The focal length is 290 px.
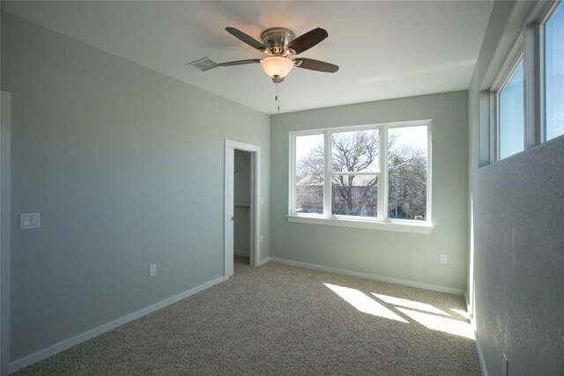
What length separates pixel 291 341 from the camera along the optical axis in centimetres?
256

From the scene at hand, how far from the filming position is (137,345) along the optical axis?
8.12 ft

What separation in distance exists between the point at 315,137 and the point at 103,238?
11.1ft

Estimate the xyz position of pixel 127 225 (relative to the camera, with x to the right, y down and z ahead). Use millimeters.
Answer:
(-1566, 384, 2902)

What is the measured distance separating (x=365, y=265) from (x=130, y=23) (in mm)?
4024

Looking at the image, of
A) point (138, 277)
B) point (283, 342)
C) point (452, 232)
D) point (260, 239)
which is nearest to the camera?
point (283, 342)

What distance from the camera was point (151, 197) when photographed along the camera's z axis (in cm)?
313

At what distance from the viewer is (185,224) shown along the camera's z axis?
140 inches

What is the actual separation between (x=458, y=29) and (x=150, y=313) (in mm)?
3922

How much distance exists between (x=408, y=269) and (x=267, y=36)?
3477 mm

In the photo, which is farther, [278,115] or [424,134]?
[278,115]

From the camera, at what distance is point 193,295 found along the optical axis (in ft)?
11.8

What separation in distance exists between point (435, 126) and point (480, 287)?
88.6 inches

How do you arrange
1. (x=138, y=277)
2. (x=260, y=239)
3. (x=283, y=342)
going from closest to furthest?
(x=283, y=342), (x=138, y=277), (x=260, y=239)

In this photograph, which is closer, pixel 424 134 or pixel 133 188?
pixel 133 188

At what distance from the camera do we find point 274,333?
8.83 feet

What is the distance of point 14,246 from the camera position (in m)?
2.12

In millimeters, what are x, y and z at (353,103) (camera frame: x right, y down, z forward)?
(1093, -1287, 4359)

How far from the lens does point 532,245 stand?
1092 millimetres

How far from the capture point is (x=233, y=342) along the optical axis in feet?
8.28

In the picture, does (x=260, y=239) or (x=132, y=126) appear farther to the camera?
(x=260, y=239)

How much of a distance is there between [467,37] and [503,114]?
739mm

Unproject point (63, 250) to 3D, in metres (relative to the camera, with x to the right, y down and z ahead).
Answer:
(-1.84, 0.53, 2.41)
